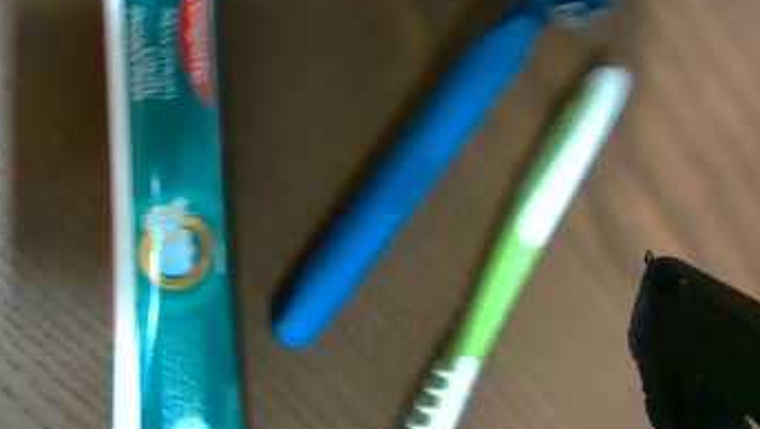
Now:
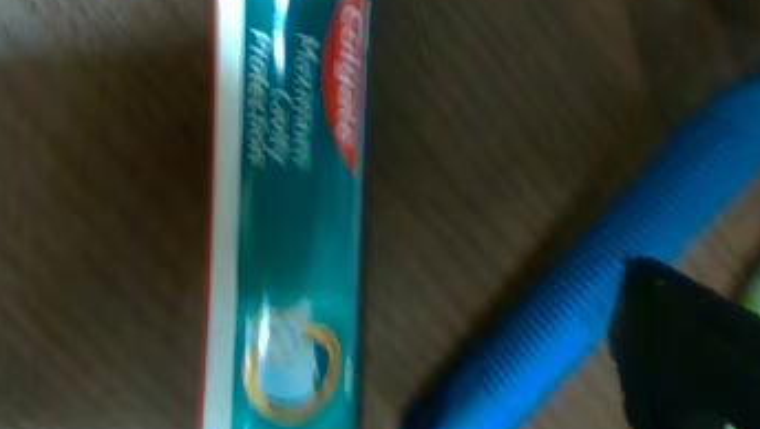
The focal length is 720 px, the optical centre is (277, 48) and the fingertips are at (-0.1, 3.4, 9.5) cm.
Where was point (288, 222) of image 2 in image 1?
[166, 141]
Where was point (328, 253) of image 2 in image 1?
[197, 164]
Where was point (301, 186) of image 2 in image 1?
[173, 115]
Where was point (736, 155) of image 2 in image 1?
[483, 81]
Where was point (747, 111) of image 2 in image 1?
[489, 50]
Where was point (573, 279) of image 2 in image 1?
[381, 178]
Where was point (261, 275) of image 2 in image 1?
[150, 181]
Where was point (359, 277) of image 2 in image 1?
[224, 184]
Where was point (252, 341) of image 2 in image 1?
[147, 230]
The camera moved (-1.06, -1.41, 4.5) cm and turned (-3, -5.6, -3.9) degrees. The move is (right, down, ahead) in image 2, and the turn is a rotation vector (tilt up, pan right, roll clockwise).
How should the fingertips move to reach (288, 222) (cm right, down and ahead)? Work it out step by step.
Match in image 1: (166, 141)
Lens distortion: small
Without the rotation = (166, 141) rotated by (3, 5.6, 3.9) degrees = (233, 97)
Disparity in y = 97 - 222 = -125 px
Pixels from centre = 97 - 48 = 49 px
Depth = (focal length * move down - pixels from centre * move ahead) / disparity = (720 * (-1.41) - 49 * 4.5) / (-125) = (-1015.2 - 220.5) / (-125) = -1235.7 / (-125) = 9.9 cm
Right of the camera = (x - centre x) * depth / focal length = (288 - 277) * 9.9 / 720 = 0.2 cm
Down from the camera = (y - centre y) * depth / focal length = (222 - 48) * 9.9 / 720 = 2.4 cm
Offset = (right, down, depth) - fingertips = (0.2, 2.4, 9.9) - (-0.1, 3.4, 9.5) = (0.3, -1.0, 0.4) cm
Between the fingers? maybe
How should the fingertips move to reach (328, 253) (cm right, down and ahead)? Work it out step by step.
Match in image 1: (197, 164)
Lens distortion: small
Without the rotation = (197, 164) rotated by (3, 5.6, 3.9) degrees = (262, 122)
Disparity in y = 122 - 253 = -131 px
Pixels from centre = 122 - 48 = 74 px
Depth = (focal length * move down - pixels from centre * move ahead) / disparity = (720 * (-1.41) - 74 * 4.5) / (-131) = (-1015.2 - 333) / (-131) = -1348.2 / (-131) = 10.3 cm
Right of the camera = (x - centre x) * depth / focal length = (328 - 277) * 10.3 / 720 = 0.7 cm
Down from the camera = (y - centre y) * depth / focal length = (253 - 48) * 10.3 / 720 = 2.9 cm
Offset = (right, down, depth) - fingertips = (0.7, 2.9, 10.3) - (-0.1, 3.4, 9.5) = (0.8, -0.5, 0.8) cm
Between the fingers? maybe
